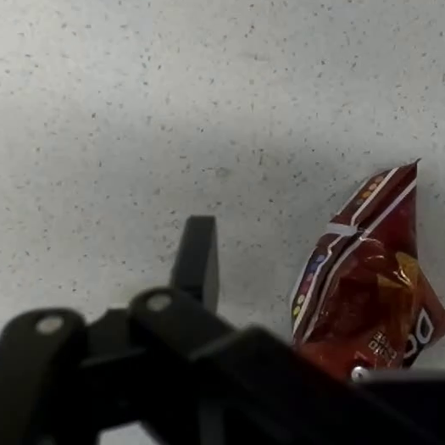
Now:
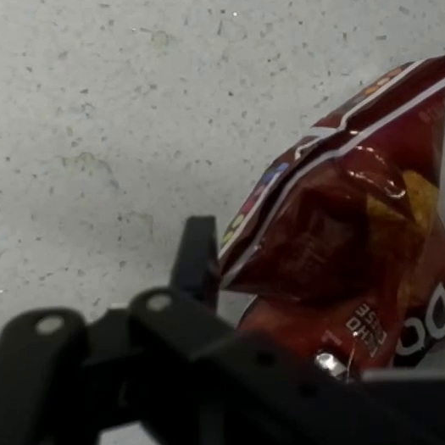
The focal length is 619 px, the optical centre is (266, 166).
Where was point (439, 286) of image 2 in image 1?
[422, 310]
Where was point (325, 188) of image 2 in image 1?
[351, 273]
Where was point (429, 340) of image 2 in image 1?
[419, 345]
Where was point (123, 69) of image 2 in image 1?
[198, 195]
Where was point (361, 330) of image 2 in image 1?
[378, 348]
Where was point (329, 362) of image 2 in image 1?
[361, 371]
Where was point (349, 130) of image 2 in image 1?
[358, 230]
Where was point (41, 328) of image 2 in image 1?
on the gripper
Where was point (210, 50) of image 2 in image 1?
[255, 175]
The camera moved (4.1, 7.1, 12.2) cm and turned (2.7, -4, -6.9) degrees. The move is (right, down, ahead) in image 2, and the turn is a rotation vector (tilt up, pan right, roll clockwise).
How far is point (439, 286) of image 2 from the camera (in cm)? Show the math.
Match in image 1: (422, 310)
Lens distortion: small
Without the rotation = (422, 310) rotated by (-2.7, 4, 6.9) degrees = (450, 365)
Disparity in y = 365 - 286 = 79 px
Pixels from centre = 365 - 166 = 199 px
Depth = (focal length * move down - pixels from centre * move ahead) / disparity = (619 * 7.1 - 199 * 12.2) / 79 = (4394.9 - 2427.8) / 79 = 1967.1 / 79 = 24.9 cm
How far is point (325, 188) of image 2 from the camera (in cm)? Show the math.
Match in image 1: (351, 273)
Lens distortion: small
Without the rotation = (351, 273) rotated by (-2.7, 4, 6.9) degrees = (381, 317)
Disparity in y = 317 - 188 = 129 px
Pixels from centre = 317 - 166 = 151 px
Depth = (focal length * move down - pixels from centre * move ahead) / disparity = (619 * 7.1 - 151 * 12.2) / 129 = (4394.9 - 1842.2) / 129 = 2552.7 / 129 = 19.8 cm
